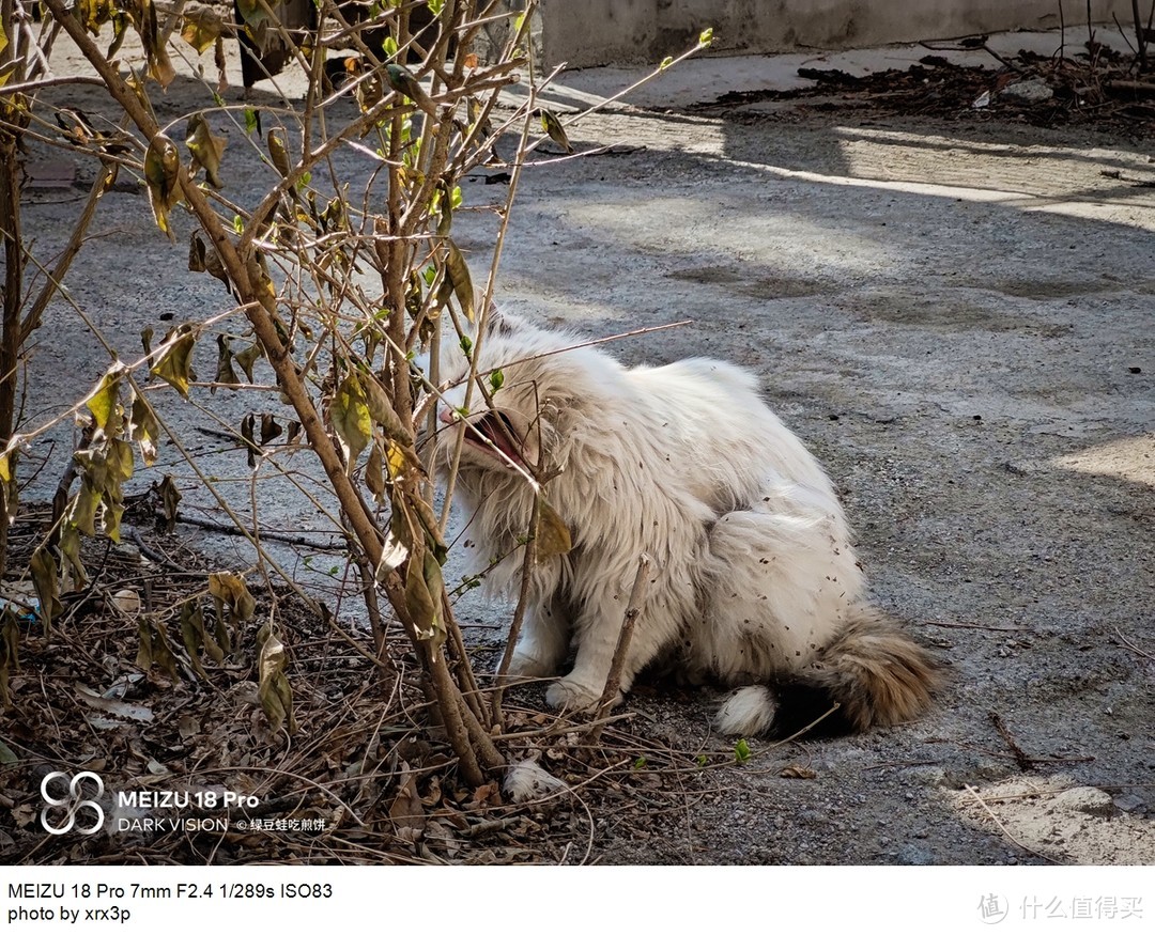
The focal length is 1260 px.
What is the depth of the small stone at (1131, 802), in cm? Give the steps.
Endpoints: (1114, 803), (1145, 803)
Physical size ≈ 6.8 cm
Size in the image = 1145 − 1114 = 31 px
Distance from the camera = focal length × physical size / size in the image = 1260 × 6.8 / 31 = 276.4 cm
